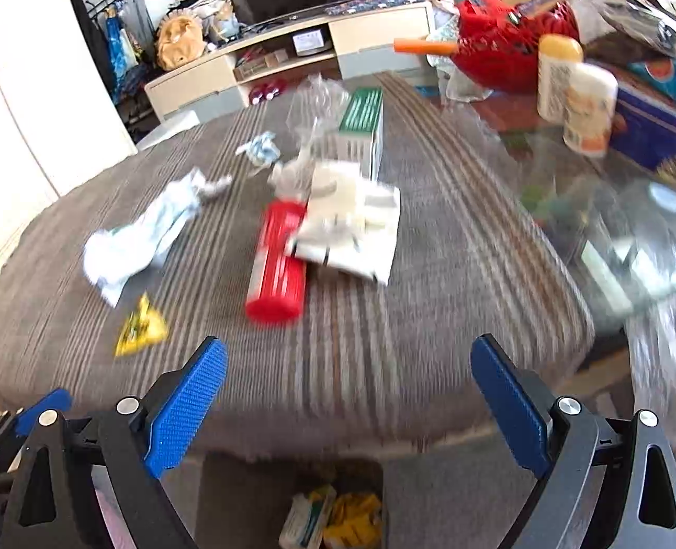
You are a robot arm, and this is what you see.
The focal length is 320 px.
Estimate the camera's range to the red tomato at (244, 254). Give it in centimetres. I'd need a view that shows the red tomato, and this one doesn't.
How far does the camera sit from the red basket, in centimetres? 26.0 cm.
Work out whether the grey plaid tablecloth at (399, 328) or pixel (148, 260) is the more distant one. Pixel (148, 260).
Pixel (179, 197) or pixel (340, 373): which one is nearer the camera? Pixel (340, 373).
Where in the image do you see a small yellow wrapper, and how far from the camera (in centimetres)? (141, 326), 20.4 cm
